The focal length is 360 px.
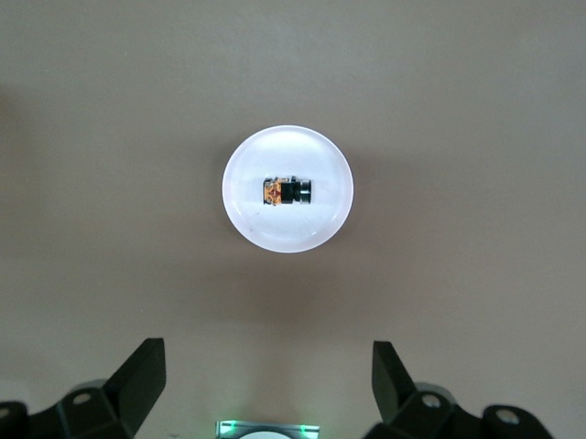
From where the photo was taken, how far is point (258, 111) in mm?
480

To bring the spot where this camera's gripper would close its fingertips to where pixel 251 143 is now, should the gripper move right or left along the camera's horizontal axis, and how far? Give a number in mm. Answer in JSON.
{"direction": "left", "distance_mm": 49}

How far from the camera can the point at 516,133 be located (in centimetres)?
48.9

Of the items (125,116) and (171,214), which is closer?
(125,116)

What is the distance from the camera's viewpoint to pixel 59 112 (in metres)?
0.480

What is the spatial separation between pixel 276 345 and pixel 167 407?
0.245 meters

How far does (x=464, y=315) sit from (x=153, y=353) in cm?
56.4

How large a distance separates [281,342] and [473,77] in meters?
0.492

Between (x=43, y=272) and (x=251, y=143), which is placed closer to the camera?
(x=251, y=143)

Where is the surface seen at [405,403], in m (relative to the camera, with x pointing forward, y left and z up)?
(0.107, -0.033, -0.056)

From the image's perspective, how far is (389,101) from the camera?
18.75 inches

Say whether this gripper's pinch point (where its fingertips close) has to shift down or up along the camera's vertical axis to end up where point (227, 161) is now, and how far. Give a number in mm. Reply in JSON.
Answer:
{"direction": "up", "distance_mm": 144}

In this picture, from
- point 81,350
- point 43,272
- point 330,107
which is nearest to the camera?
point 330,107

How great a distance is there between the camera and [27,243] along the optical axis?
0.541 m

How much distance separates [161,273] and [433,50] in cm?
50.5

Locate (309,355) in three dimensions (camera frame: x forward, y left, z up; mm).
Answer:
(605, -24, -230)

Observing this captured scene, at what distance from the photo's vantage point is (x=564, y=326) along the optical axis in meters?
0.584

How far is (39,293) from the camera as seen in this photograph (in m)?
0.568

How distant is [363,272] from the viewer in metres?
0.556

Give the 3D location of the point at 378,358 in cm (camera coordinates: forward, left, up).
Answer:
(13.5, -3.2, -5.3)

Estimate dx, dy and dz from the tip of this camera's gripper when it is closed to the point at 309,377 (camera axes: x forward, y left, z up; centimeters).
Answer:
(45.6, -3.5, -21.5)

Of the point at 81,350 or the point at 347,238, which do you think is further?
the point at 81,350

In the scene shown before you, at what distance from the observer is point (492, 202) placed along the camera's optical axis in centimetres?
52.0

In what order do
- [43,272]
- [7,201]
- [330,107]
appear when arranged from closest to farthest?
[330,107] → [7,201] → [43,272]

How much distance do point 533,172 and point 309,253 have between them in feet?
1.135

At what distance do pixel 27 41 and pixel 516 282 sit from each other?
0.778 m

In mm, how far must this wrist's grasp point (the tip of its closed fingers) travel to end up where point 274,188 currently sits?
337
